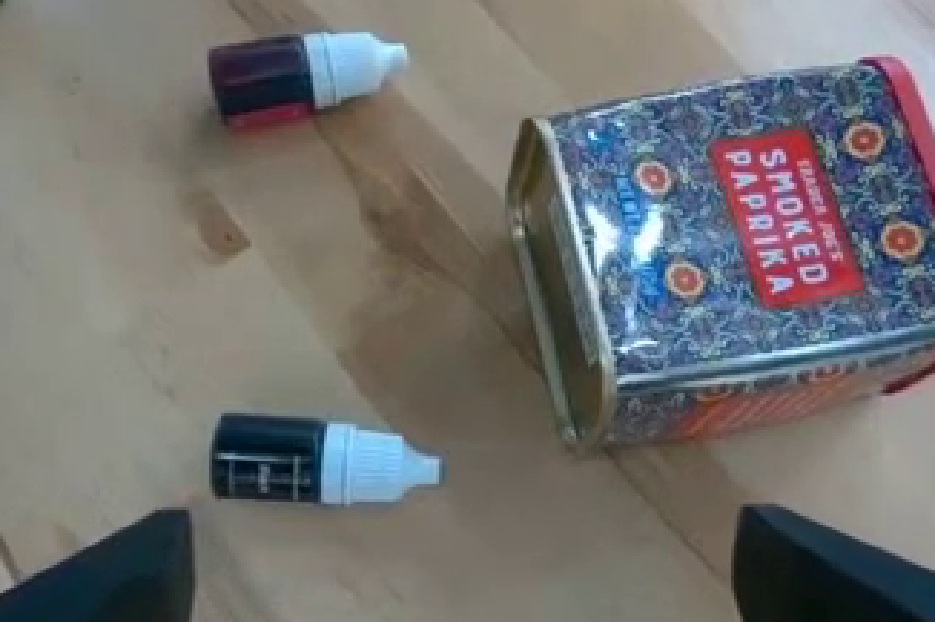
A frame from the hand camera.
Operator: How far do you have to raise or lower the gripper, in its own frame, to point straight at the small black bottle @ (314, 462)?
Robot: Down: 2.5 cm.
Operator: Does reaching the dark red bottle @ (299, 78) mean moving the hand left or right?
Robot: Left.
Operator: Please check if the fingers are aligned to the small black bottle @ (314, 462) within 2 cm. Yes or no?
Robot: No.
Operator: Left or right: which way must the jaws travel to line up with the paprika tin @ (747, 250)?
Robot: Right.
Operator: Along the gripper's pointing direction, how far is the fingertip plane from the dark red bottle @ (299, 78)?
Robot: 14.3 cm.
